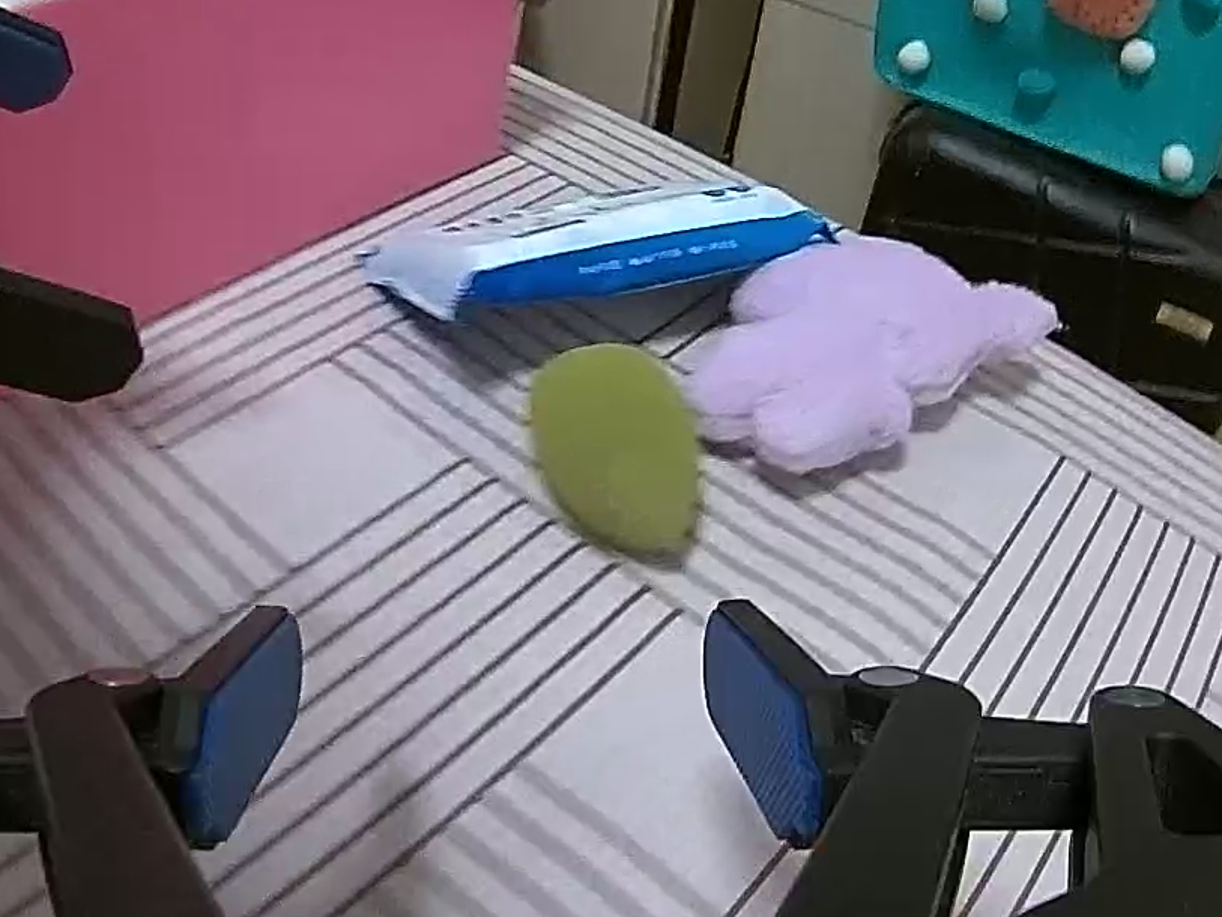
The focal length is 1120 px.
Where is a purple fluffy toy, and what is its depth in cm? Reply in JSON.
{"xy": [843, 337], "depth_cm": 28.9}
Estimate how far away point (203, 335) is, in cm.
31.8
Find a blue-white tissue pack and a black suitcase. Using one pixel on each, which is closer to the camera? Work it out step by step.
Blue-white tissue pack: pixel (627, 242), depth ~ 30.3 cm
Black suitcase: pixel (1170, 290), depth ~ 71.6 cm
Compare the depths: 30.3 < 71.6
Answer: blue-white tissue pack
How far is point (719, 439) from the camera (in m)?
0.301
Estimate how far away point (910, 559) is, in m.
0.272
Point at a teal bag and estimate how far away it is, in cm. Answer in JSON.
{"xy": [1094, 18], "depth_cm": 67.4}
